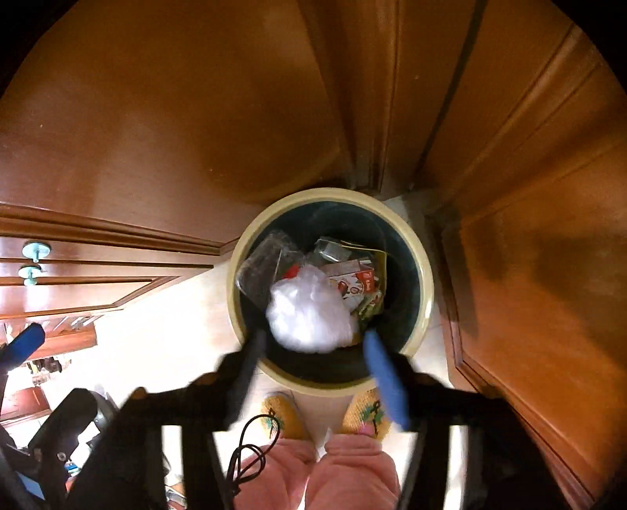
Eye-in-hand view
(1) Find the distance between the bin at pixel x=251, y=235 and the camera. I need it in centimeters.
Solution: 26.9cm.
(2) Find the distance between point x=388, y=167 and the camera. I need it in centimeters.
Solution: 26.9cm.
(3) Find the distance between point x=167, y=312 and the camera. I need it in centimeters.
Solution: 56.1cm.
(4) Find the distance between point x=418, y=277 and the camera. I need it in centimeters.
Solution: 24.2cm.
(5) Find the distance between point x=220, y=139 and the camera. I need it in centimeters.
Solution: 13.8cm.
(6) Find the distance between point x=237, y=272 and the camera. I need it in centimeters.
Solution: 27.6cm.
